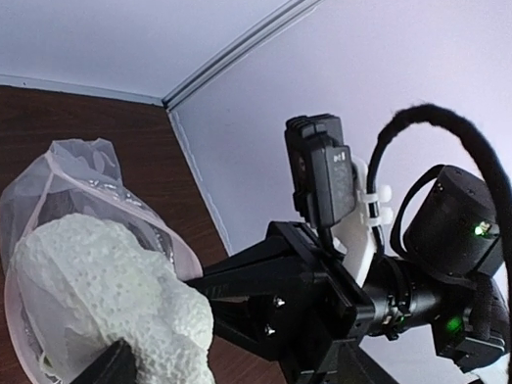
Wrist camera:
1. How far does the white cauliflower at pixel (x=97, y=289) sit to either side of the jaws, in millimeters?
Around 44 millimeters left.
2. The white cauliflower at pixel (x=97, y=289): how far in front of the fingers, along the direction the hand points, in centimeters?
Roughly 1.1 centimeters.
